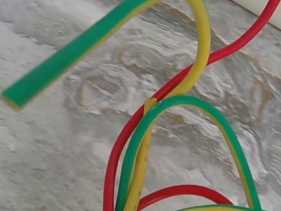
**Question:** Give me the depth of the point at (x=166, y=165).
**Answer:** 5.7 in

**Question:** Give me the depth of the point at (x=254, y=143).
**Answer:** 6.3 in

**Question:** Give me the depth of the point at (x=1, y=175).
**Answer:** 4.8 in

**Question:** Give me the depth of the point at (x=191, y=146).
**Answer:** 5.9 in

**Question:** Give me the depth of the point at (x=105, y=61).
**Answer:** 5.8 in

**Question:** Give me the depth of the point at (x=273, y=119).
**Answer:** 6.6 in

